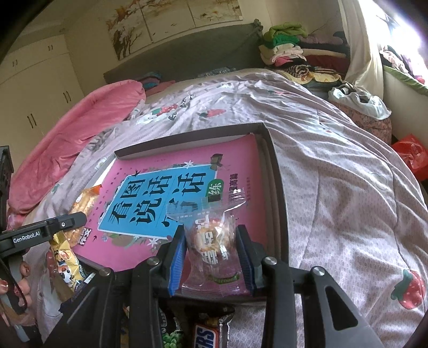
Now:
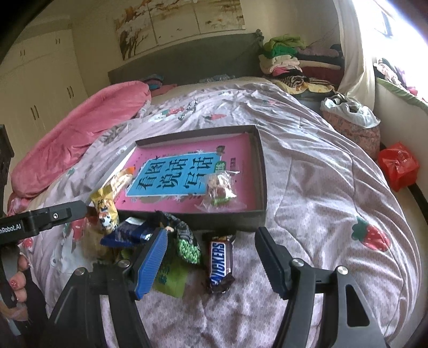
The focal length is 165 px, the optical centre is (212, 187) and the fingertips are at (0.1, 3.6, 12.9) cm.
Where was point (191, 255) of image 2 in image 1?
[166, 345]
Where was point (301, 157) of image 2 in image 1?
[331, 171]
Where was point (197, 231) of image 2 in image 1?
[177, 302]
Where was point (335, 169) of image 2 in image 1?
[376, 189]
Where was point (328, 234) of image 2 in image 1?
[366, 305]
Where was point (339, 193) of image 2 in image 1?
[381, 226]
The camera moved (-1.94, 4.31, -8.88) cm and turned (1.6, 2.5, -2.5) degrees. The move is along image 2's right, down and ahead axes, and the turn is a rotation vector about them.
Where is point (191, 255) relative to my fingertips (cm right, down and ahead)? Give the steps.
Match in image 1: (166, 345)
Lens distortion: too large to triangulate
Estimated depth ≈ 15.6 cm
Right of the camera ≈ -2.1 cm
Down from the camera ≈ 6.9 cm
From the fingertips = (right, down, depth) - fingertips = (-2.1, 6.9, 15.6) - (0.1, 3.6, 12.9) = (-2.2, 3.3, 2.7) cm
Between the fingers? no
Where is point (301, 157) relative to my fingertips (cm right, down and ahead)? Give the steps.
Match in image 1: (331, 171)
Lens distortion: too large to triangulate
Estimated depth ≈ 24.9 cm
Right of the camera ≈ 15.2 cm
Down from the camera ≈ -5.1 cm
From the fingertips = (right, down, depth) - fingertips = (15.2, -5.1, 24.9) - (0.1, 3.6, 12.9) = (15.1, -8.7, 12.0) cm
Between the fingers? no
